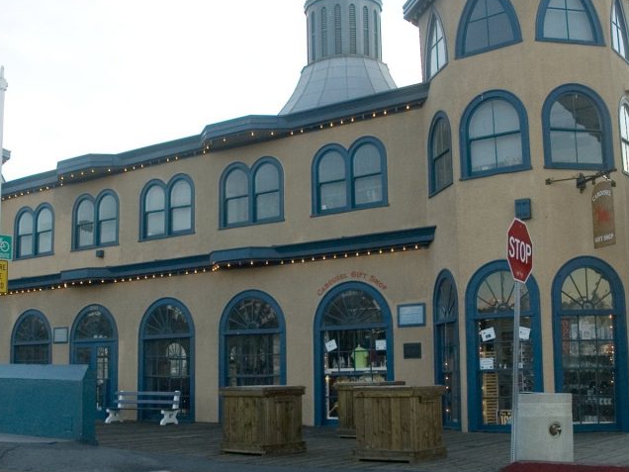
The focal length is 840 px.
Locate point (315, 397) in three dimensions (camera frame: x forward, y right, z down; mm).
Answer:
(20904, 37, 4012)

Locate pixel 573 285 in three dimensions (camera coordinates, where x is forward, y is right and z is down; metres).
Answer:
(17.58, 5.38, 1.03)

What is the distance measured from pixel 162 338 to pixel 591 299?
12.4 metres

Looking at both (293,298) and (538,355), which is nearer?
(538,355)

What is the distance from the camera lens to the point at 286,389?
14449 mm

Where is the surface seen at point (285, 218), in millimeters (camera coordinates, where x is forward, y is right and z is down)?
(22374, -773, -468)

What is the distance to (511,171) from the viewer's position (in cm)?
1799

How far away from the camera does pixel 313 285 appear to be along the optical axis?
21.5m

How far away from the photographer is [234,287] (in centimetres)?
2302

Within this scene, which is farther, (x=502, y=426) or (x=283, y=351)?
(x=283, y=351)

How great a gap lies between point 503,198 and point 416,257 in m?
2.88

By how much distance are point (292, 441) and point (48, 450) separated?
4.02 m

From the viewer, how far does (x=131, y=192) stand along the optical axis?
25895 mm

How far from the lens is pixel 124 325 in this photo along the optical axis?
25430 mm

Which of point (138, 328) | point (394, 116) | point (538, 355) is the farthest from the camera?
point (138, 328)

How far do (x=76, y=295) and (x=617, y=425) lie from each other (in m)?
16.9

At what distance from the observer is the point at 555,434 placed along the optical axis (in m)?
11.2

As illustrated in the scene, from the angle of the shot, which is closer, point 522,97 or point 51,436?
point 51,436

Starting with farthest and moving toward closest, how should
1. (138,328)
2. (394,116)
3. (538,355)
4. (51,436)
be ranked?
1. (138,328)
2. (394,116)
3. (538,355)
4. (51,436)

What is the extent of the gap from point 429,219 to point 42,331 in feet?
47.9

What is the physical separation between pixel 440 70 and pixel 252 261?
6829mm

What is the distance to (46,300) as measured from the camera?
27.7 meters

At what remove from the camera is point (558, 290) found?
17.5m
